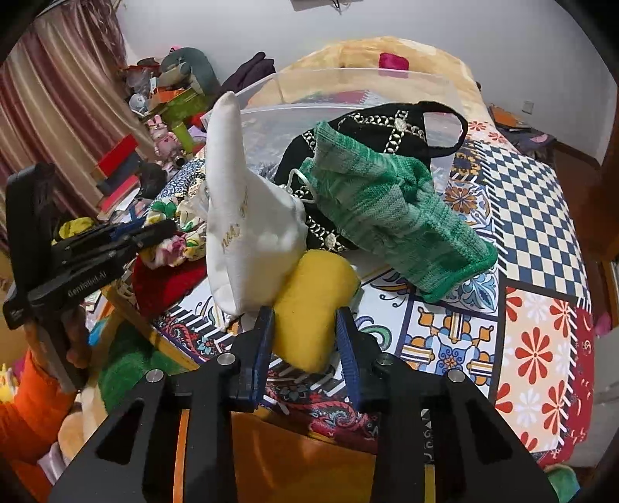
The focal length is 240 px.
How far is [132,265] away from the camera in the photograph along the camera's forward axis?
0.21m

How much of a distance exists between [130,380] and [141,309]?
0.214 feet

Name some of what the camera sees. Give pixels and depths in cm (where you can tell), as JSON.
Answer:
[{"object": "white cloth bag", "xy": [239, 216], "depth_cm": 10.0}, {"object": "patterned bedspread", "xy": [534, 216]}]

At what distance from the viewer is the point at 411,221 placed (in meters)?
0.10

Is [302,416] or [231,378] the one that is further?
[302,416]

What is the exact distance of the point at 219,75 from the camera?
4.394 feet

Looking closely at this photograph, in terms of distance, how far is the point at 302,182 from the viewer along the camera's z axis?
15.0 centimetres

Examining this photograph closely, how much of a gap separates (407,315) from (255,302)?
0.09 meters

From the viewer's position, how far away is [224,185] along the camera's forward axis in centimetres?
9.4

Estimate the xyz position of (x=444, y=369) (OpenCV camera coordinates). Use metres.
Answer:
(0.080, 0.064, 0.107)

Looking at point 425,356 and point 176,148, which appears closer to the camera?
point 425,356

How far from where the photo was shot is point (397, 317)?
5.20 inches

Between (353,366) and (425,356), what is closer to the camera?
(353,366)

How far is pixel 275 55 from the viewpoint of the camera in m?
1.15

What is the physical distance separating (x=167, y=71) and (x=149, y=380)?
6.834 feet

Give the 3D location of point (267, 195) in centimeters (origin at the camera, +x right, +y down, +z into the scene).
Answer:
(-1.8, -3.2, 12.1)

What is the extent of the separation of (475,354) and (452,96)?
9.11 inches

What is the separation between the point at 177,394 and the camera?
0.06 meters
